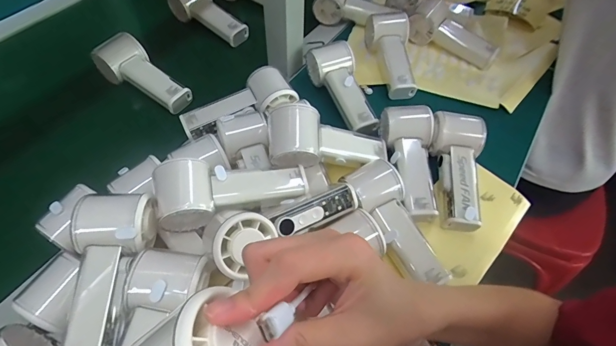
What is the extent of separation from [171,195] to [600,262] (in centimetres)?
128.5

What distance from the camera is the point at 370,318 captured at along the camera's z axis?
181 mm

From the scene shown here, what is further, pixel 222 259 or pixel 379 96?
pixel 379 96

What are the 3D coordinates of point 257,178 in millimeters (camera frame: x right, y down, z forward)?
(-53, 6, 369)

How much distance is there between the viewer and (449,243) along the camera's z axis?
1.315 ft

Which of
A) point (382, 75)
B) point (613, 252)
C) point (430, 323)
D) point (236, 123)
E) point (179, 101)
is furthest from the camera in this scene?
point (613, 252)

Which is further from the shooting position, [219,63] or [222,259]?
[219,63]

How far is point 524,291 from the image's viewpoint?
33.3 centimetres

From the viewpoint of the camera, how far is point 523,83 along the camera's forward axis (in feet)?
1.824

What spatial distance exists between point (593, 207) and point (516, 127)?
374 millimetres

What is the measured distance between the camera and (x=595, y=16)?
47.5 cm

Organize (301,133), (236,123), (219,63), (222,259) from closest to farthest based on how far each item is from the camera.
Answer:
(222,259) < (301,133) < (236,123) < (219,63)

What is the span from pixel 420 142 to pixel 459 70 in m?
0.205

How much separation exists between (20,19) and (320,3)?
546 mm

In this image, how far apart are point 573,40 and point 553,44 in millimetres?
98

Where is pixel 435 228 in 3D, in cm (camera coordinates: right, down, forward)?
(15.0, 6.5, 41.2)

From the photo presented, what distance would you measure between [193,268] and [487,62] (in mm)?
537

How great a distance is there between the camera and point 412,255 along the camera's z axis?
36.3 cm

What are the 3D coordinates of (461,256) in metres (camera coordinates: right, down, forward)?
(0.173, 0.094, 0.394)

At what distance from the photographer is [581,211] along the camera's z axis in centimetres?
73.2

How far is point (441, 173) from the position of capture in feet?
1.428

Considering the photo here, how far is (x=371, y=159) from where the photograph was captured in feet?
1.403

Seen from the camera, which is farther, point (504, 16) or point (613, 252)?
point (613, 252)
